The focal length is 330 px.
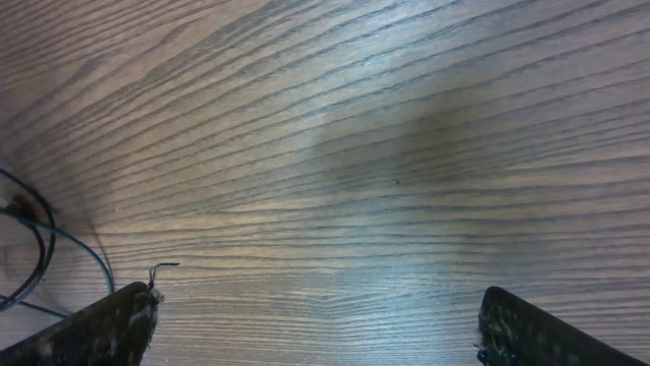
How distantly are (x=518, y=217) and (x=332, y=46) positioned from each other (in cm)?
13.9

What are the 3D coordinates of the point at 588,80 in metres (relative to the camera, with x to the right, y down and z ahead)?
(0.126, -0.047, 0.154)

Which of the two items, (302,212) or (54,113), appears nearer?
(302,212)

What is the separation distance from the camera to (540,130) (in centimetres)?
16.5

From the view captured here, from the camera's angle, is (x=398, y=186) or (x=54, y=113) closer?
(x=398, y=186)

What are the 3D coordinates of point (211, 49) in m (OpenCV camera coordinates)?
(-0.067, -0.080, 0.198)

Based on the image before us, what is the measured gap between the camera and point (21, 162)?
269 mm

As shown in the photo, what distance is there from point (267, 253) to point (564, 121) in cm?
19.1

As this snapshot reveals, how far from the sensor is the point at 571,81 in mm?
156

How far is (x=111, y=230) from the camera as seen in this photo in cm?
26.5

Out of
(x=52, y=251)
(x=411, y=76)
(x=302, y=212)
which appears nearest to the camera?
(x=411, y=76)

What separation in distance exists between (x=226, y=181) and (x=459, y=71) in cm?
15.6

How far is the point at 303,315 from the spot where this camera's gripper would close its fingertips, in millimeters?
159

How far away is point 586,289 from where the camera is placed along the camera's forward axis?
0.598ft

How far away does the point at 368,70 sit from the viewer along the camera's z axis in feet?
0.587

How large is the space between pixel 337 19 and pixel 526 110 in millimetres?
108

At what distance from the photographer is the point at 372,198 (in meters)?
0.200

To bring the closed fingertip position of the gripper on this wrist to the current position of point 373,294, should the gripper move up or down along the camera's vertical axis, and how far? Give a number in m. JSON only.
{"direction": "down", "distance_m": 0.040}

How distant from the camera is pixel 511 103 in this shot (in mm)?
165

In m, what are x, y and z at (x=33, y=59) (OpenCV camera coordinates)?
(-0.209, -0.088, 0.236)

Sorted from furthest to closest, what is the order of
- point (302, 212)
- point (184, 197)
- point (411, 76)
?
point (184, 197), point (302, 212), point (411, 76)

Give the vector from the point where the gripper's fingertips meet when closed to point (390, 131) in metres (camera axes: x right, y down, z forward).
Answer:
(0.039, -0.063, 0.091)

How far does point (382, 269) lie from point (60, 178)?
0.859 feet

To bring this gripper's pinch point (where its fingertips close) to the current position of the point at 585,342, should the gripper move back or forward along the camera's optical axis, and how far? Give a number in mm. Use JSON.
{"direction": "back", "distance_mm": 31}

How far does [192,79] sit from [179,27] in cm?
3.1

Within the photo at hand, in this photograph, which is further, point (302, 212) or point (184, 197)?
point (184, 197)

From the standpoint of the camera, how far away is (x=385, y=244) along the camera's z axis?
0.206 metres
